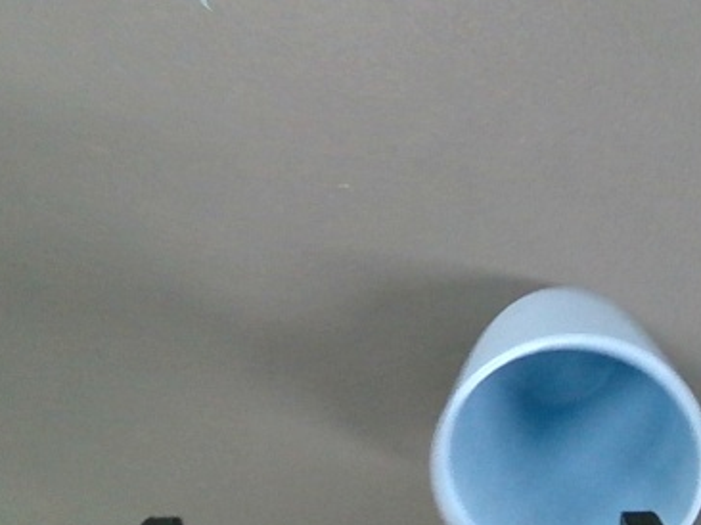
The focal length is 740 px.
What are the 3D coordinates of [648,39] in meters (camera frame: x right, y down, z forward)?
(0.115, -0.086, 0.275)

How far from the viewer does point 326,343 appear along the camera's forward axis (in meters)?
0.332

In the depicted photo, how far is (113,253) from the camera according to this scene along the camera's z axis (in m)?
0.345

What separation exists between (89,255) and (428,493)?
18.6 centimetres

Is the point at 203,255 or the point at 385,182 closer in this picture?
the point at 385,182

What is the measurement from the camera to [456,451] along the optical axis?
23.0 centimetres

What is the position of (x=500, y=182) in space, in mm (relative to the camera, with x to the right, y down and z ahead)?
(62, -32, 300)

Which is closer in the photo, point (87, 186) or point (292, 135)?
point (292, 135)

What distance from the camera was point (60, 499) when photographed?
0.380 meters

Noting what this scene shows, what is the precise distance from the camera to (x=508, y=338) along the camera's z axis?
24.8 cm

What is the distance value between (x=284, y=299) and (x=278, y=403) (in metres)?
0.049

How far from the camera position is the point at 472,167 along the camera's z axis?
30.1cm

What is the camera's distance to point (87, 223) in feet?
1.129

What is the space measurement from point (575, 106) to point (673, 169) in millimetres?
47

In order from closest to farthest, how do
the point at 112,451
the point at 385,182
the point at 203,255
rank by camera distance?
the point at 385,182, the point at 203,255, the point at 112,451

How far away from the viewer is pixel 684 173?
0.282 m

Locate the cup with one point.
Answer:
(571, 437)

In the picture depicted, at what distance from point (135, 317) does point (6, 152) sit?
0.089 m
